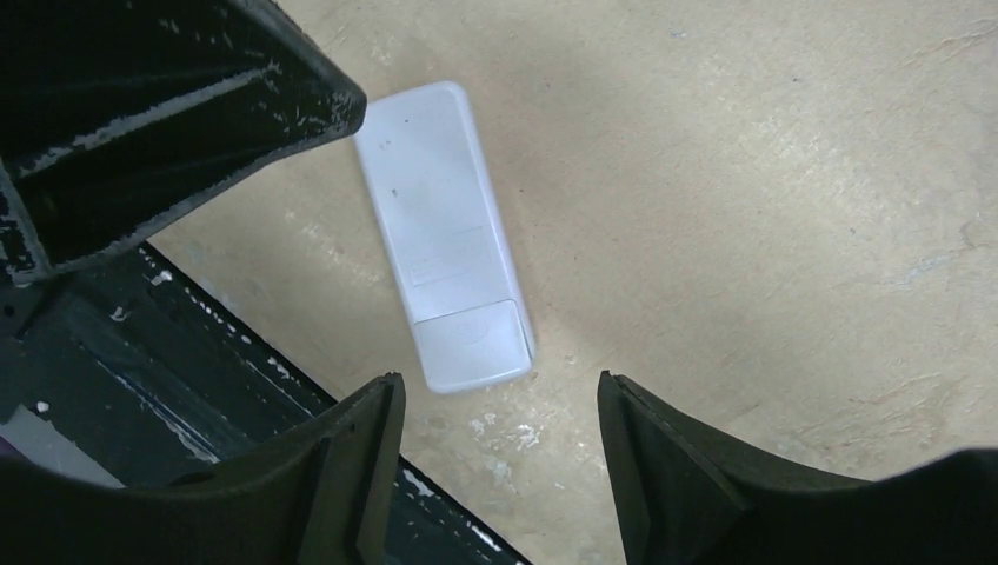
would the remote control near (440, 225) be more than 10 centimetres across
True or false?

False

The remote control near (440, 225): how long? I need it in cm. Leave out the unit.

13.3

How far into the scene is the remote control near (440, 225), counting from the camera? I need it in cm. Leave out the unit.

22.7

